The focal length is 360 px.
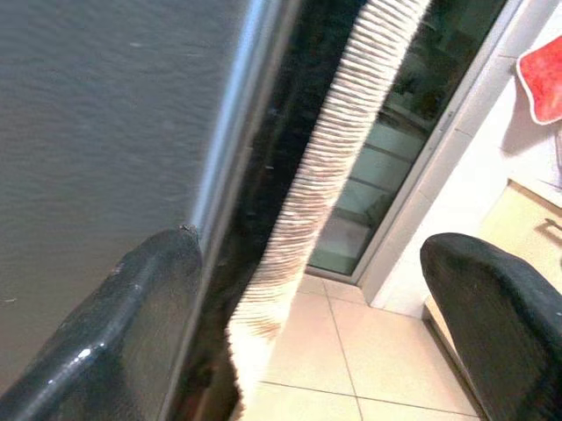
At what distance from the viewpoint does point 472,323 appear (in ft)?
0.254

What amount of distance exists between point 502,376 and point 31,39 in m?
0.120

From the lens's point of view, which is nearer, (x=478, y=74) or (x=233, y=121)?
(x=233, y=121)

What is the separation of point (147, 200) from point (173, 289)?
2.7 centimetres

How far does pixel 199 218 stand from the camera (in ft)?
0.332

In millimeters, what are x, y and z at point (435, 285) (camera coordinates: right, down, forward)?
(40, 19, 95)

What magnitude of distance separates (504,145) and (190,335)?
51.63 inches

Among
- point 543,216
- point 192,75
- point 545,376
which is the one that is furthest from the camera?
point 543,216

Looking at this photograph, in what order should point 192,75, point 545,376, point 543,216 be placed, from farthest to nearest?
1. point 543,216
2. point 192,75
3. point 545,376

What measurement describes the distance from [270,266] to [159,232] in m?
0.034

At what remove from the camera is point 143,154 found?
0.306 feet

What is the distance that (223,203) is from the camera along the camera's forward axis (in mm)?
113

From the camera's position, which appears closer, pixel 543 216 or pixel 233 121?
pixel 233 121

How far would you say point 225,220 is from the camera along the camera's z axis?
112 mm

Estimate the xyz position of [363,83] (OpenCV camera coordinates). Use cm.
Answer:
(1.9, -3.3, 8.9)

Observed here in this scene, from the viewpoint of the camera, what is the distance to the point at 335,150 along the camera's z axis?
9.6 centimetres

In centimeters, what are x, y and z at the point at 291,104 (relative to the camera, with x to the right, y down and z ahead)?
(0.1, -2.9, 9.3)

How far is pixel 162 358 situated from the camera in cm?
8.1

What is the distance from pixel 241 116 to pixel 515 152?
4.367ft

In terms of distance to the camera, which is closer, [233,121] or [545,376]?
[545,376]

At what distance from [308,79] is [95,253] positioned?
0.079 m

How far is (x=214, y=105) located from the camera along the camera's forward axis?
0.092 metres

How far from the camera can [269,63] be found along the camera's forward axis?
0.093 meters
